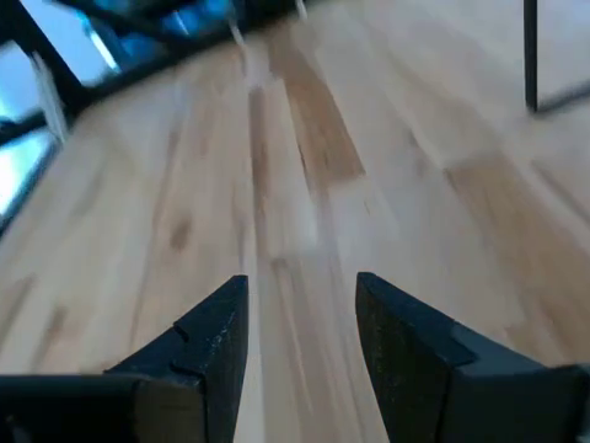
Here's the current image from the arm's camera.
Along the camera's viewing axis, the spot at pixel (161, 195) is 14.8 inches out.
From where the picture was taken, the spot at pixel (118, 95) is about 26.4 inches away.
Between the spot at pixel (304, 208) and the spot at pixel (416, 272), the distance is 3.9 inches.
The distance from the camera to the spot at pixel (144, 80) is 26.6 inches.
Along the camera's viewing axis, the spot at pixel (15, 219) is 18.2 inches out.
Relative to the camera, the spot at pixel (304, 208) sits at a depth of 11.5 inches.
